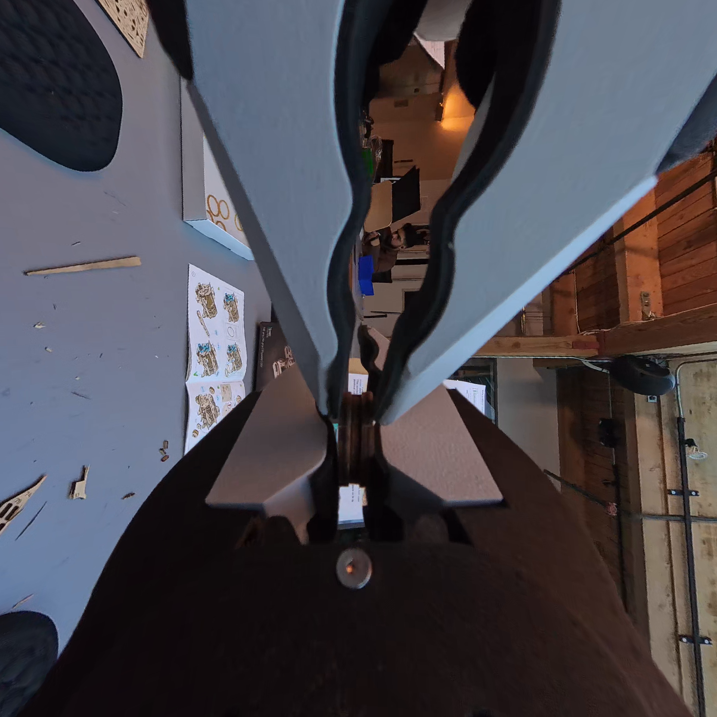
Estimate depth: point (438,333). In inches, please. ~2.1 inches
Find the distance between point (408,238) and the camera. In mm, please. ~4464 millimeters
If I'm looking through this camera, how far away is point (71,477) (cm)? ~24.7 centimeters
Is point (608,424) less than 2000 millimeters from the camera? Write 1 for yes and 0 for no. 0
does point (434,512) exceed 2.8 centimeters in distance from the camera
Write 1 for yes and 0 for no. 1
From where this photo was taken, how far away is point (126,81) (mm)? ~297 millimeters
